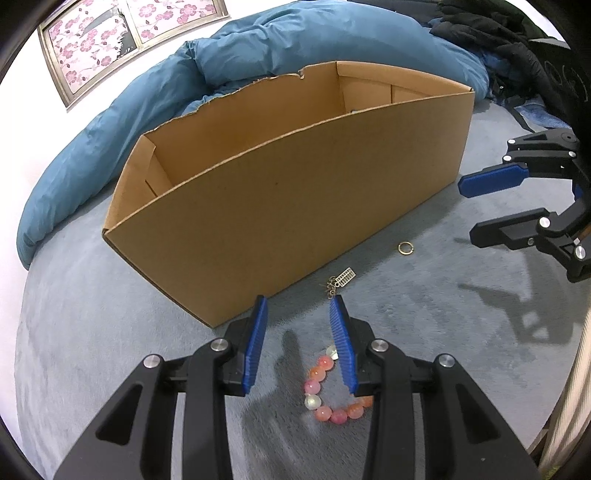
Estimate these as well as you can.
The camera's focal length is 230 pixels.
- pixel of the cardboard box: (296, 207)
